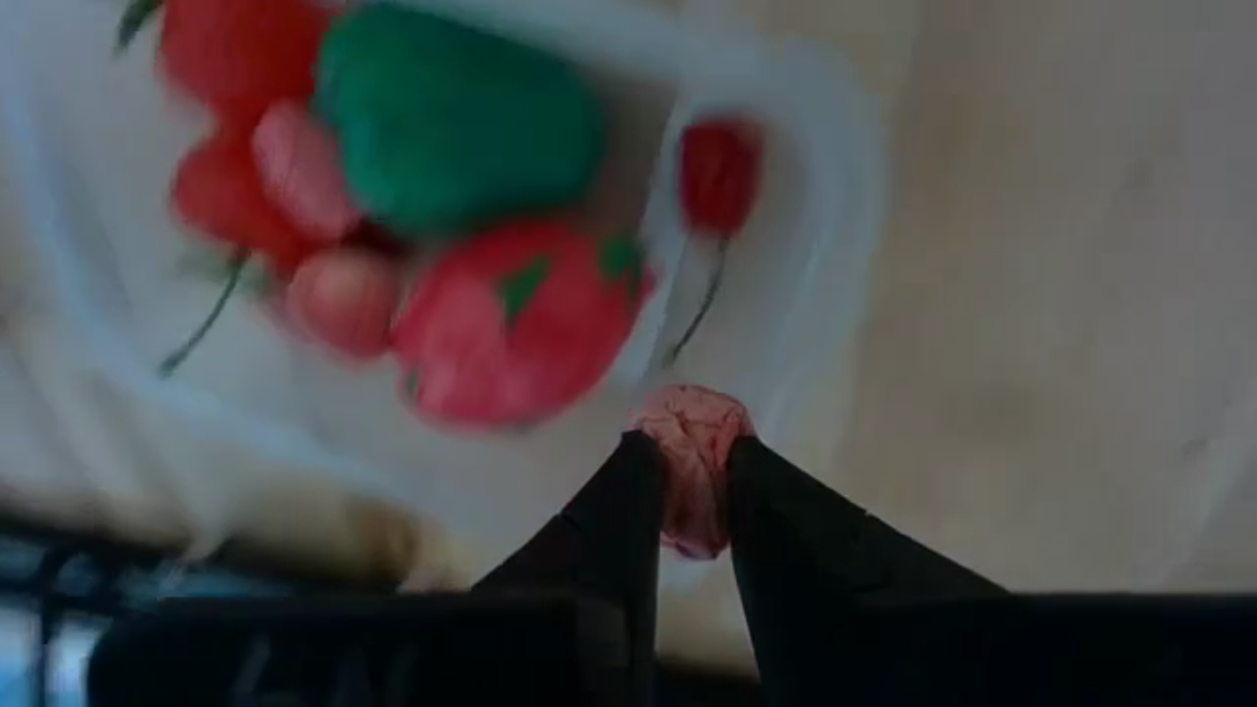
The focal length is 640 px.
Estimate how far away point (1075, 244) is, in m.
0.143
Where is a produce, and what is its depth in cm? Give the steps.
Location: (411, 217)
Opposite edges: (315, 94), (593, 179)
Size in pixels = √((593 - 315)² + (179 - 94)²) = 291 px
Real size ≈ 5.9 cm
Depth = focal length × real size / size in pixels = 640 × 5.9 / 291 = 13.0 cm
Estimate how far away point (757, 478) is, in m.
0.087
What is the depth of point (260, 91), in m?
0.134
